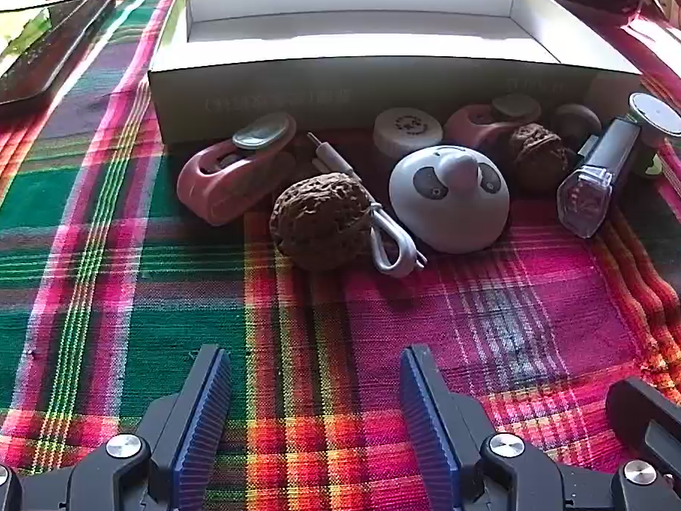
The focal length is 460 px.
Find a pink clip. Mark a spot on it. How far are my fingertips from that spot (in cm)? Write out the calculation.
Where the fingertips would meet: pixel (314, 360), depth ≈ 13.1 cm
Pink clip: pixel (225, 179), depth ≈ 15.0 cm
Forward = object depth - fingertip depth = 15.0 - 13.1 = 1.9 cm
Right of the fingertips ≈ -2.9 cm
Down from the fingertips ≈ -5.5 cm
Distance = √(forward² + right² + down²) = √(1.9² + (-2.9)² + (-5.5)²) = 6.5 cm
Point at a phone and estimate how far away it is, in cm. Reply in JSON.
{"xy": [17, 84], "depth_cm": 22.4}
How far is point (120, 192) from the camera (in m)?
0.17
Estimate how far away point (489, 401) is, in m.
0.12
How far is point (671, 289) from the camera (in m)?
0.14
